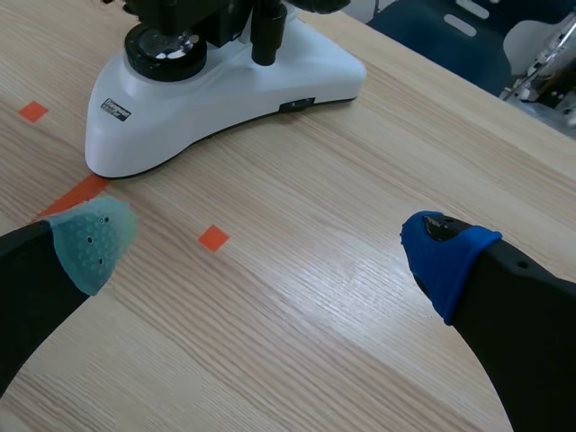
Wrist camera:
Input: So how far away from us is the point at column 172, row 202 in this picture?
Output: Around 0.311 m.
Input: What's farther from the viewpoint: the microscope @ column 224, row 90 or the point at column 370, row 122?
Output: The point at column 370, row 122.
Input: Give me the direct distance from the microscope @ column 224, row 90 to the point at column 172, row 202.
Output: Around 0.109 m.
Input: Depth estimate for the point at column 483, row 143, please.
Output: Around 0.429 m.
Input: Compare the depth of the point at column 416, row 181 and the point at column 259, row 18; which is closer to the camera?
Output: The point at column 259, row 18.
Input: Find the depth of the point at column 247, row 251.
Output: Around 0.304 m.
